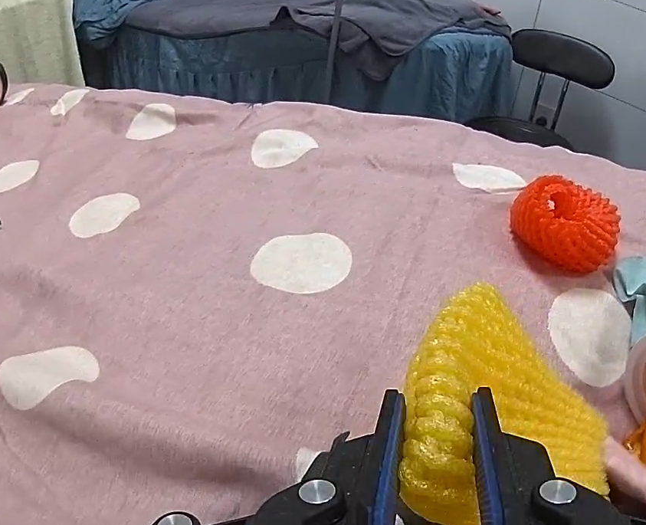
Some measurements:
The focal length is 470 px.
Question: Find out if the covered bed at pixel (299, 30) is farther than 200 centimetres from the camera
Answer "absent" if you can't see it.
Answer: No.

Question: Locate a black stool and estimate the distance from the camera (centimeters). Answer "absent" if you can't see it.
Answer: (561, 61), 112.6 centimetres

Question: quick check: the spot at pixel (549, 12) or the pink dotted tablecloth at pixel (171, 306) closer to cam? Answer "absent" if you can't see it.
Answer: pink dotted tablecloth at pixel (171, 306)

